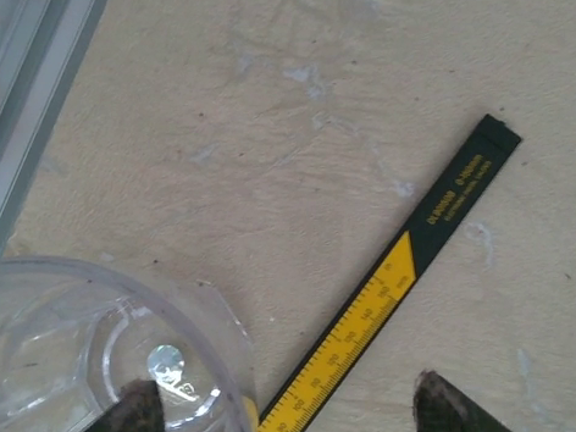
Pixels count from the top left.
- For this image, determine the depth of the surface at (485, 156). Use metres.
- 0.170 metres.
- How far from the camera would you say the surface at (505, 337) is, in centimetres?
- 17.2 centimetres.
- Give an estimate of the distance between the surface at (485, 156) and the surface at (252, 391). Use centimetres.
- 11.9 centimetres.
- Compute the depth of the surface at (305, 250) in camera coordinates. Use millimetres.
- 176 millimetres.
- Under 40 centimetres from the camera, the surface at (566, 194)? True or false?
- True.
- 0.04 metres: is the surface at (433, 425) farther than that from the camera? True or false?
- True.
